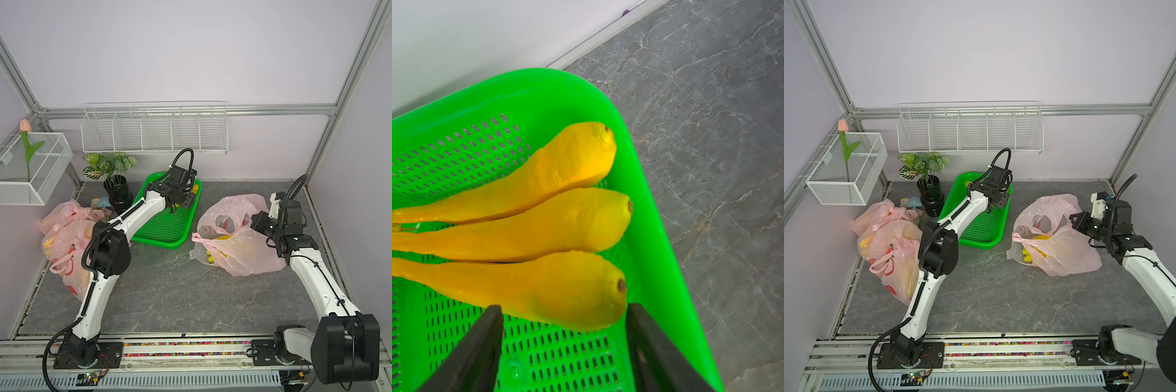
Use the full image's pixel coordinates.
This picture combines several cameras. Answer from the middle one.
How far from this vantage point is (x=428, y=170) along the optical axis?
165 millimetres

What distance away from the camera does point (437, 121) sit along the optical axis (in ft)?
0.444

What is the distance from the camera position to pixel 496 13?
19.1 centimetres

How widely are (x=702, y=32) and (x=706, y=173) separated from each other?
0.464ft

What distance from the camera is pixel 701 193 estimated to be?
0.683 feet

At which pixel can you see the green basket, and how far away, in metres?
(548,88), 0.128 metres

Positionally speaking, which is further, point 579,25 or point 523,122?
point 579,25

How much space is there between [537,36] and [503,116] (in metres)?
0.141

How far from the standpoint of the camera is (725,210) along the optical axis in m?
0.204

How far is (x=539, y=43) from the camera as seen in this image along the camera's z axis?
9.37 inches

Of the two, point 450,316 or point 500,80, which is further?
point 450,316

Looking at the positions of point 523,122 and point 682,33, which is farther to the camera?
point 682,33

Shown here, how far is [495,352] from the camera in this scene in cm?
8.8

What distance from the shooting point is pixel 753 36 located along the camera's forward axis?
234 millimetres

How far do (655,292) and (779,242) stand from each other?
15.2cm

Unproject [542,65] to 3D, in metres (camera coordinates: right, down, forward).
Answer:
(-0.054, -0.144, 0.252)

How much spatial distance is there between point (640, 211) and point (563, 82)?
7.9cm

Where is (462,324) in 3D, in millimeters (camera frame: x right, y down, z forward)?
(-113, 108, 185)
